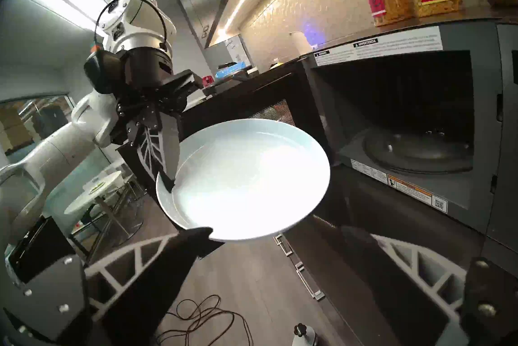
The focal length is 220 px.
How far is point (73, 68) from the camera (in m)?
3.448
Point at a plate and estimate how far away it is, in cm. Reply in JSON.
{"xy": [250, 176], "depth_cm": 24.9}
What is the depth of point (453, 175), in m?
0.347
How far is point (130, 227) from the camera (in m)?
2.956
